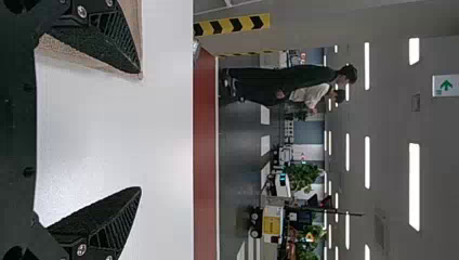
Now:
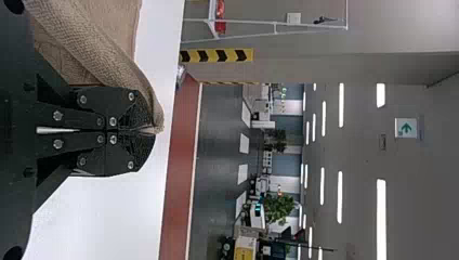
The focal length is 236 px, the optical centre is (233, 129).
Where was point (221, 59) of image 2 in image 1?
[236, 28]
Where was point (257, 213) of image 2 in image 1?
[282, 183]
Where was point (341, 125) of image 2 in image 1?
[367, 87]
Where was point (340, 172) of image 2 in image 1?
[367, 138]
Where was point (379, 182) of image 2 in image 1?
[412, 146]
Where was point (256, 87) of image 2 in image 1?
[273, 55]
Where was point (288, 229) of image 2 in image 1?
[314, 196]
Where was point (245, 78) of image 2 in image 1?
[261, 47]
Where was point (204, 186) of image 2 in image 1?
[228, 161]
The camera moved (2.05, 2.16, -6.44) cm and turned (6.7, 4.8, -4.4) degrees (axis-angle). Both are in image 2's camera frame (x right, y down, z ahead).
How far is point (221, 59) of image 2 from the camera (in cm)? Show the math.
Match in image 1: (236, 28)
Lens distortion: small
Without the rotation = (236, 28) rotated by (-6.7, -4.8, 4.4) degrees = (223, 59)
Disparity in x = 223 - 221 = 2 px, too small to triangulate
Depth by eye ~ 228.0 cm
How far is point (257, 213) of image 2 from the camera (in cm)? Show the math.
Match in image 1: (282, 183)
Lens distortion: small
Without the rotation = (282, 183) rotated by (-6.7, -4.8, 4.4) degrees = (258, 215)
Disparity in y = 215 - 213 = 2 px, too small to triangulate
Depth by eye ~ 720.2 cm
